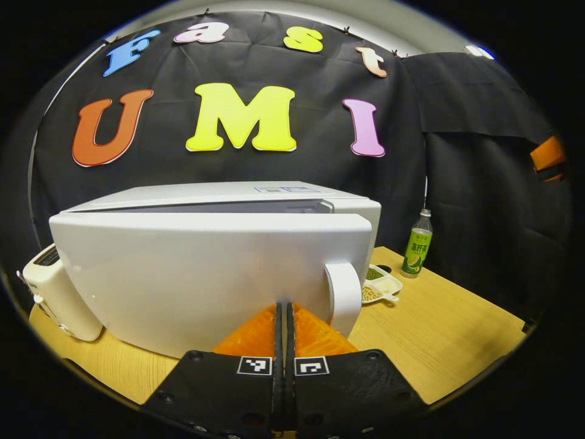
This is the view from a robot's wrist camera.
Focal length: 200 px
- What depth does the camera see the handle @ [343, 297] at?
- Estimated at 0.123 metres.
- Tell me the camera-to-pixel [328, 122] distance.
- Its depth is about 0.621 metres.
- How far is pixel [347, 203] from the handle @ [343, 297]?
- approx 0.115 metres
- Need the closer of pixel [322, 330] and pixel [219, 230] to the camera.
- That's pixel [322, 330].
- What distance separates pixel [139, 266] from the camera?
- Pixel [139, 266] sits about 0.108 metres away.
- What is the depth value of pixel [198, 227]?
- 0.114 metres.
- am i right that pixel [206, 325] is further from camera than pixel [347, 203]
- no
